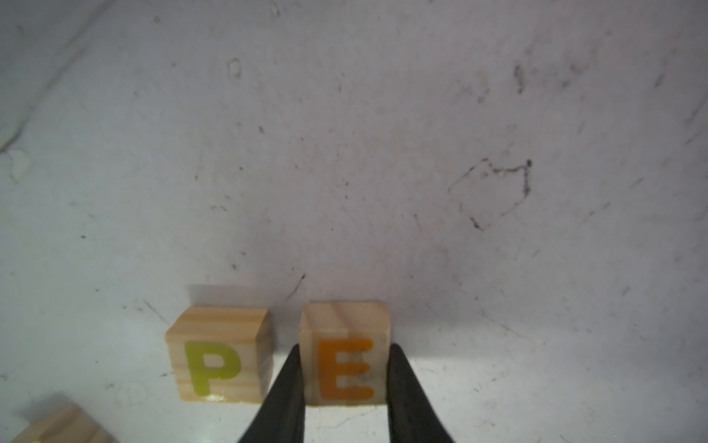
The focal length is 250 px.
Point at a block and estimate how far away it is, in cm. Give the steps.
Pixel: (345, 331)
Edges: (300, 354), (388, 352)
Apparent size = √((388 − 300)² + (354 − 352)²) = 88 px
True size ≈ 2.9 cm
Depth = focal length × true size ÷ apparent size = 250 × 2.9 ÷ 88 = 8.2 cm
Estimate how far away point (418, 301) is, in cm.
9.2
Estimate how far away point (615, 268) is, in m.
0.088
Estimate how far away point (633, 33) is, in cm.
6.6
